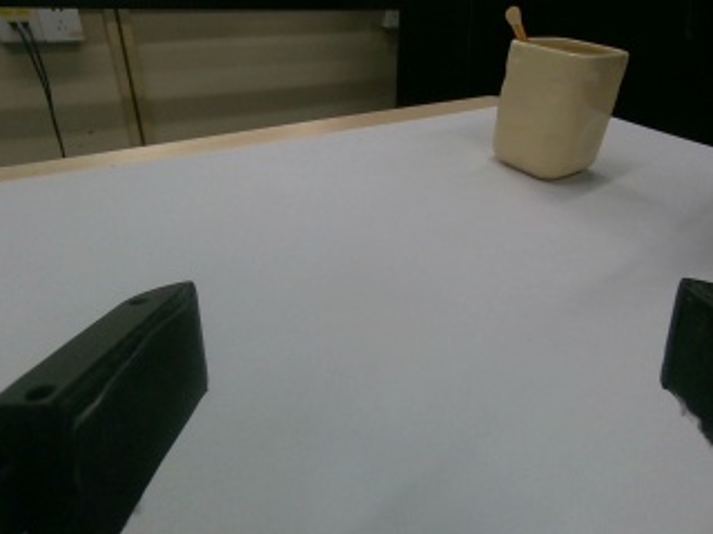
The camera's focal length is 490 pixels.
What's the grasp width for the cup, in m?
0.10 m.

